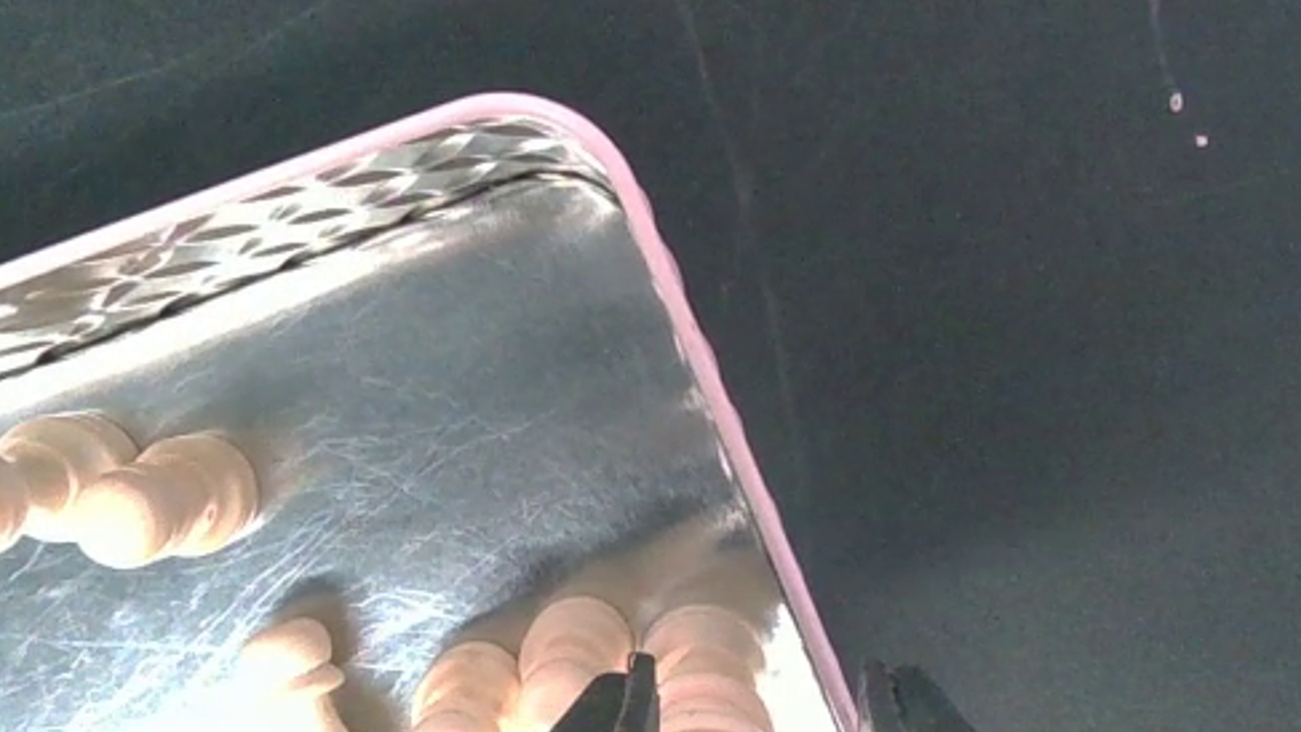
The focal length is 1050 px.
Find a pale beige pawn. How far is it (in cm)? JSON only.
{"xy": [188, 495], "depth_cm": 11.9}
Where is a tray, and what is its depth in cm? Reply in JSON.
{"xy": [431, 319], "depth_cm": 13.9}
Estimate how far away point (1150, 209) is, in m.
0.154
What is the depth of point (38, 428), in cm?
12.4
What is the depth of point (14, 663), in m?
0.140
